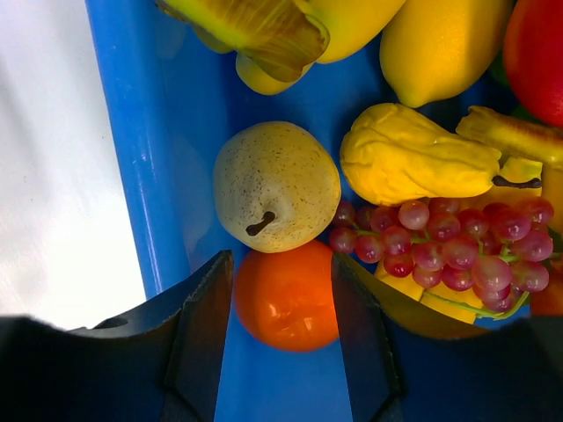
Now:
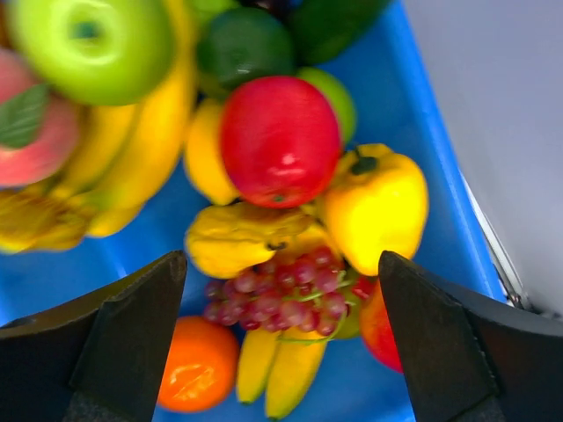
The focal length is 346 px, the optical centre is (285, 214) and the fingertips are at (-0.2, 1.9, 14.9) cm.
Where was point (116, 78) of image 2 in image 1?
out of view
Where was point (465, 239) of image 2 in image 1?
out of view
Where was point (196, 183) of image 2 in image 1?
[393, 64]
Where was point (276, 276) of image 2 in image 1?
[462, 220]
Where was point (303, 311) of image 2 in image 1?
[507, 276]
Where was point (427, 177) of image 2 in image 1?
out of view
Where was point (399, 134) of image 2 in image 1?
out of view
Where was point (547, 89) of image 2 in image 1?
out of view
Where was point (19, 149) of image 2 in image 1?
out of view
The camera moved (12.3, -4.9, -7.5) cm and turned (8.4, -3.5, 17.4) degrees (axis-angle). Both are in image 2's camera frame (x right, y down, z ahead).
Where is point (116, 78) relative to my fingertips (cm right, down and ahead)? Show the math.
In image 1: out of view, so can't triangulate
Estimated depth ≈ 18.2 cm
Right of the camera ≈ -9.0 cm
Down from the camera ≈ -7.3 cm
Offset = (right, down, depth) − fingertips = (-9.0, -7.3, 18.2) − (-0.2, 1.9, 14.9) = (-8.8, -9.2, 3.3) cm
If I closed now, would that point be between the fingertips? no
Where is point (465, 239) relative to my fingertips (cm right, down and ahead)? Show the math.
In image 1: out of view, so can't triangulate
Estimated depth ≈ 23.1 cm
Right of the camera ≈ 12.2 cm
Down from the camera ≈ 1.7 cm
Offset = (right, down, depth) − fingertips = (12.2, 1.7, 23.1) − (-0.2, 1.9, 14.9) = (12.4, -0.2, 8.2) cm
If I closed now, would that point be between the fingertips? no
